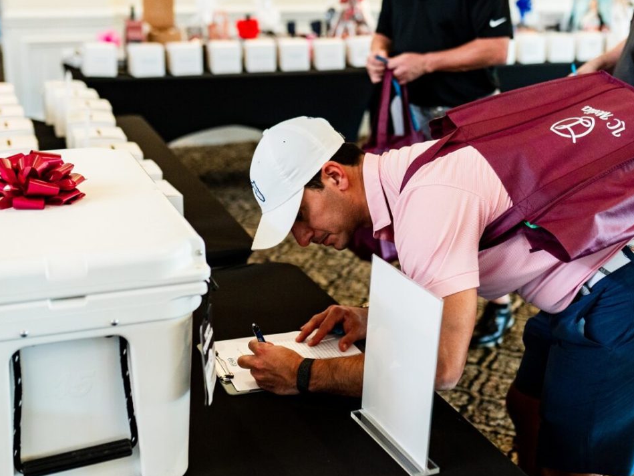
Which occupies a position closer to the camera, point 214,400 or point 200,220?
point 214,400

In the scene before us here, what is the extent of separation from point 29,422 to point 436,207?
589 mm

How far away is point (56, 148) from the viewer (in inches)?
103

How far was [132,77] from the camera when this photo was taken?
13.3 ft

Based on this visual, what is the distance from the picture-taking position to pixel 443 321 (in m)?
1.24

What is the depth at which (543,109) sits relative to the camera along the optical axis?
1375 mm

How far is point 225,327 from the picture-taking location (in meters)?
1.64

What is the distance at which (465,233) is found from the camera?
1.23 meters

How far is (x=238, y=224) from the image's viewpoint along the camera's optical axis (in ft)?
6.85

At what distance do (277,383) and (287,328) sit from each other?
0.86 feet

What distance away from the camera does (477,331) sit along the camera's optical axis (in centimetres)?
300

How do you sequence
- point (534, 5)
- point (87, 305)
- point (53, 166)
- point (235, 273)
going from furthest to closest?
point (534, 5) > point (235, 273) > point (53, 166) > point (87, 305)

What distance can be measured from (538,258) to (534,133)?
199 mm

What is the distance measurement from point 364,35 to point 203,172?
4.00 feet

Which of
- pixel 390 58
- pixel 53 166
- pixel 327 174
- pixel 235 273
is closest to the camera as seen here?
pixel 53 166

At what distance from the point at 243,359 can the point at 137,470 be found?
0.31m

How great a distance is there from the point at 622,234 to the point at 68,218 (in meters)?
0.76

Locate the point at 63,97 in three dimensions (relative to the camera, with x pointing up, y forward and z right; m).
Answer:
(0.43, 2.77, -0.78)

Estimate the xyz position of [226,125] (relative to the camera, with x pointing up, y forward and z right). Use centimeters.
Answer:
(55, 438, -44)

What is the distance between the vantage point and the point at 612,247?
1.37 meters

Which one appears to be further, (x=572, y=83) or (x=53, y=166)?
(x=572, y=83)

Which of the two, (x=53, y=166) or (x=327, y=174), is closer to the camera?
(x=53, y=166)

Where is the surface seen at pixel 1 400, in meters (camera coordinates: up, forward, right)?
(-0.18, 1.03, -0.36)
